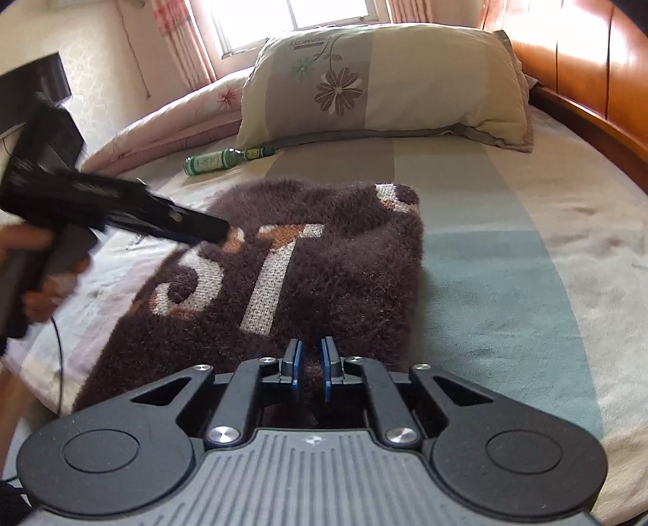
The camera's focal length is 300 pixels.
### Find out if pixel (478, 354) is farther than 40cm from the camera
No

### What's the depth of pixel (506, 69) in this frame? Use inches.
Maybe 16.4in.

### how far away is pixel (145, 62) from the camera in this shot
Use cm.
199.1cm from the camera.

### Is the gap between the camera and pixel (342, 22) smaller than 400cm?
Yes

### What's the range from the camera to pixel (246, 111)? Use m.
Approximately 0.637m.

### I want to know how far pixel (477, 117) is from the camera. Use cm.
Maybe 44.9cm.

